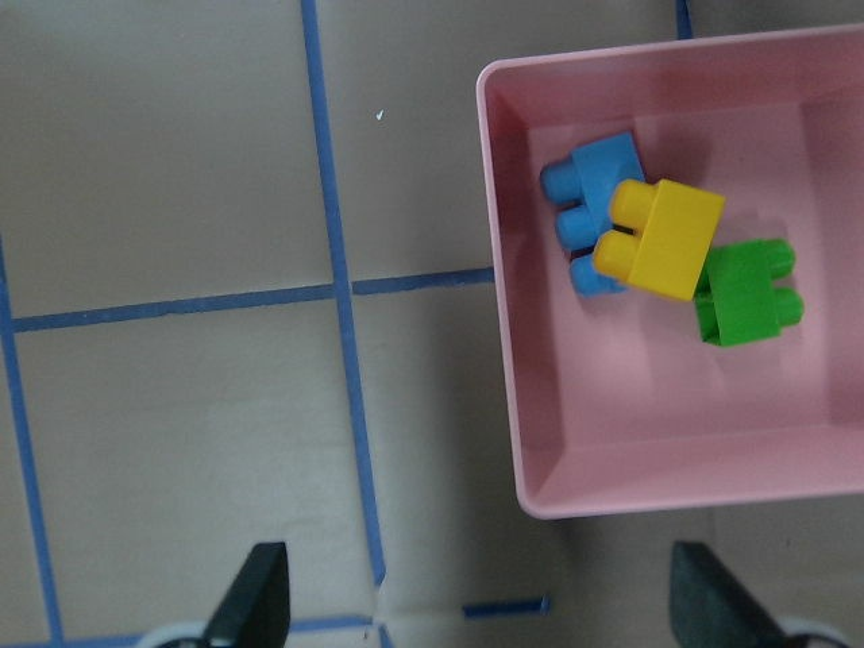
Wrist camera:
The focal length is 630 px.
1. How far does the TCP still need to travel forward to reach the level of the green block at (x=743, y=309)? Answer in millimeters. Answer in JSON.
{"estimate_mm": 232}
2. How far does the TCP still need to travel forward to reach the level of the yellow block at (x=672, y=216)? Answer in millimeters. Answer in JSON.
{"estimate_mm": 207}
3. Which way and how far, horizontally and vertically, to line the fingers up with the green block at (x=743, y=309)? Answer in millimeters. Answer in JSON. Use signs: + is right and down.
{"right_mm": 175, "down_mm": -42}
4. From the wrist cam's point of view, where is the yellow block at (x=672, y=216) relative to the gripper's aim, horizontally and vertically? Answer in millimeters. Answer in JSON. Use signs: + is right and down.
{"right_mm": 120, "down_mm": -97}
